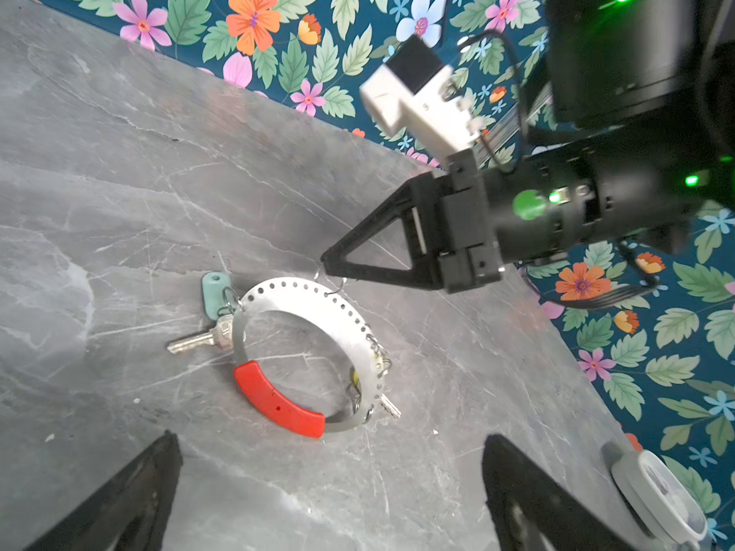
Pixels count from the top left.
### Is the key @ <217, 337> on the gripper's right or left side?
left

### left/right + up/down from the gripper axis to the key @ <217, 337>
left by 0.083m, down by 0.051m

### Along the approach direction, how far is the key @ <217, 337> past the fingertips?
about 0.124m

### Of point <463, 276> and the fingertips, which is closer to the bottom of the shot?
the fingertips

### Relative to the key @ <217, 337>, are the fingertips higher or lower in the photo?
lower

